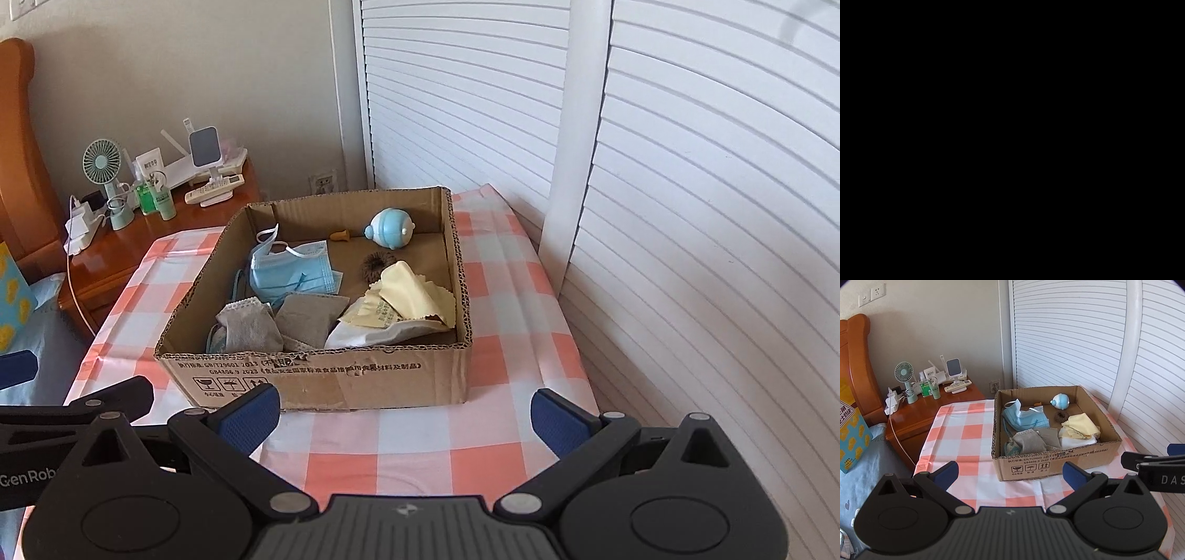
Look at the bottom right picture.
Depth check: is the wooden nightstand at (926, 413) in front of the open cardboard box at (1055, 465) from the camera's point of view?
Nope.
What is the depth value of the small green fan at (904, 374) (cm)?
62.8 cm.
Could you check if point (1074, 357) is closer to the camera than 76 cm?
Yep.
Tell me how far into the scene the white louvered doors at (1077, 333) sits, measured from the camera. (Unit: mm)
512 mm.
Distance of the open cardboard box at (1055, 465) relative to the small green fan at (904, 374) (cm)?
75.8 cm.
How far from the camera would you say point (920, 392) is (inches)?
29.9 in.
